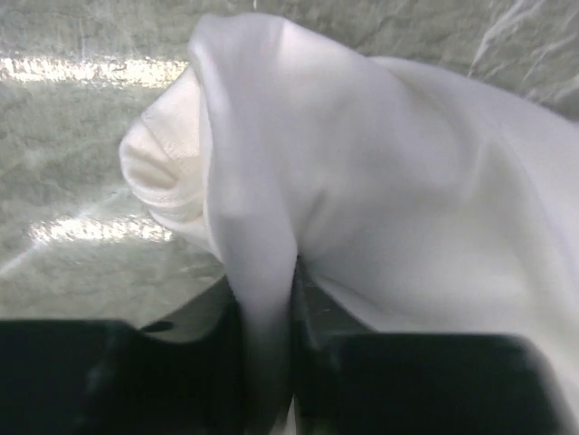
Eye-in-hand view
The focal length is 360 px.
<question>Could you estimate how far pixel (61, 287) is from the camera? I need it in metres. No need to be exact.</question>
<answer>0.15 metres</answer>
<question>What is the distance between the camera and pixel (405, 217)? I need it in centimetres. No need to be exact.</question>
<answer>14 centimetres</answer>
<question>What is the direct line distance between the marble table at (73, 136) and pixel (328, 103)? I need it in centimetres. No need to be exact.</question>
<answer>9 centimetres</answer>
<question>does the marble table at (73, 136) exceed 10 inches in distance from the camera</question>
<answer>No</answer>
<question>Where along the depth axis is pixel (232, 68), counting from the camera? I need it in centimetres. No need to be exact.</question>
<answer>12 centimetres</answer>
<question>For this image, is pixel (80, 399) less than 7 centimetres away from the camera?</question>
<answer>Yes</answer>
